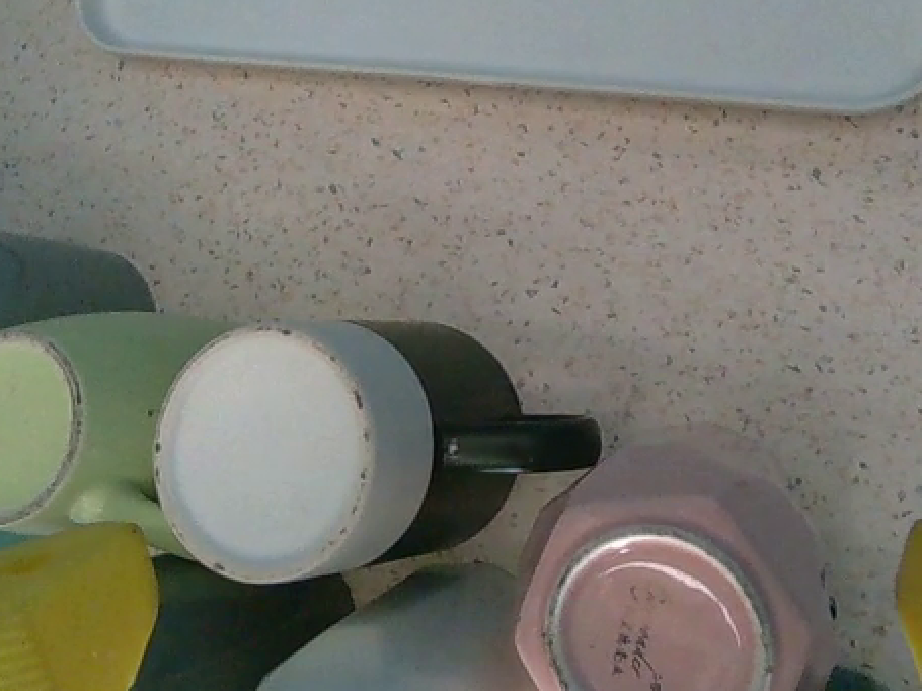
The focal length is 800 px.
Which way should the gripper move sideways to get away from the pink mug located at (657, 635), left or right?

Left.

right or left: where does the pink mug located at (657, 635) have to go to get to the pale green mug located at (11, 426)?

Left.

Is 2 centimetres forward too short, in the sense that the gripper's fingertips would stop short of the pink mug located at (657, 635)? Write 1 for yes and 0 for no.

1

If the pink mug located at (657, 635) were slid to the pale green mug located at (11, 426), which way would it move in the image, down or up?

Up.

